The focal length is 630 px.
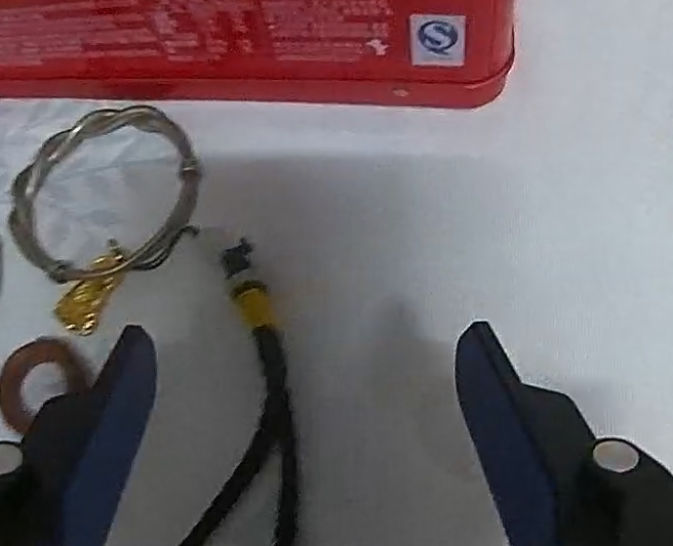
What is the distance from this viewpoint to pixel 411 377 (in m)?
0.16

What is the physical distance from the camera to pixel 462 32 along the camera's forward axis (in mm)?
160

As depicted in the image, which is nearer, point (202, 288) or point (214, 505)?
point (214, 505)

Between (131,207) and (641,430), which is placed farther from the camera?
(131,207)

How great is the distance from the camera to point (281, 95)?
0.645 feet

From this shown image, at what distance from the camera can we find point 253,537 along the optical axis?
5.76 inches

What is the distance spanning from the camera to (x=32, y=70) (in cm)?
19.9

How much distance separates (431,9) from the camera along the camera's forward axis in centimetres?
15.4

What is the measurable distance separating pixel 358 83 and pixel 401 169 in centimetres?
3.0

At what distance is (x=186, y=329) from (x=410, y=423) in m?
0.07

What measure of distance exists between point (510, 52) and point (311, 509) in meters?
0.14

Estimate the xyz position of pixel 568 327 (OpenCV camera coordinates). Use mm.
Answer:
(61, 16, 158)

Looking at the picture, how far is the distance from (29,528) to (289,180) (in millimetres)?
135

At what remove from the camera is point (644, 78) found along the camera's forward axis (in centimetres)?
18.6

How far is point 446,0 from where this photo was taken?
5.90 inches

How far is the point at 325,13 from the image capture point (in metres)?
0.16

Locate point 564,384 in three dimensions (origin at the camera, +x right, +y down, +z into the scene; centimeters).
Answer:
(5.8, 3.0, 15.2)

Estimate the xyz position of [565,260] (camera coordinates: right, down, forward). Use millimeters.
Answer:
(63, -2, 165)

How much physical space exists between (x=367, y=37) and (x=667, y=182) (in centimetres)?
10.0

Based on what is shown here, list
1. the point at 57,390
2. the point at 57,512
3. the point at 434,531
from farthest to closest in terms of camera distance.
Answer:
the point at 57,390, the point at 434,531, the point at 57,512

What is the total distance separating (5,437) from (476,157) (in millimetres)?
163

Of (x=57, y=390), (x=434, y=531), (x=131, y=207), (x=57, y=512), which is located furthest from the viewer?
(x=131, y=207)

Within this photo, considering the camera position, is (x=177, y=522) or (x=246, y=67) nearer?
(x=177, y=522)
